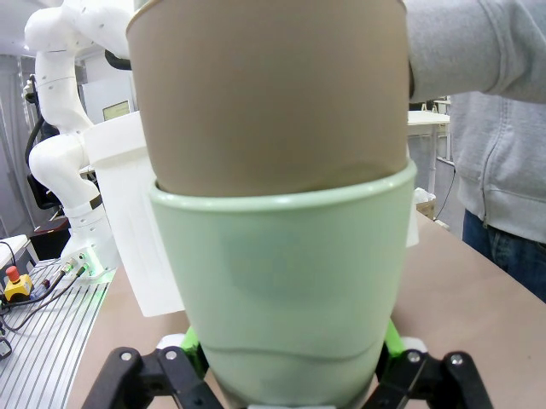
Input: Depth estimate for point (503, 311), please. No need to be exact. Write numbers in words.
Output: twenty-nine centimetres
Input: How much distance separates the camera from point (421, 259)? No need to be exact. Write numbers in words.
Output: forty-three centimetres
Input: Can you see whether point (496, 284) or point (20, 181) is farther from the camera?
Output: point (20, 181)
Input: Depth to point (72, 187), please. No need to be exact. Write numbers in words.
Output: sixty-five centimetres
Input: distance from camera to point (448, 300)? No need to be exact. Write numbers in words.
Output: thirty-three centimetres
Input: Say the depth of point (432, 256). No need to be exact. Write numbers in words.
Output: forty-three centimetres
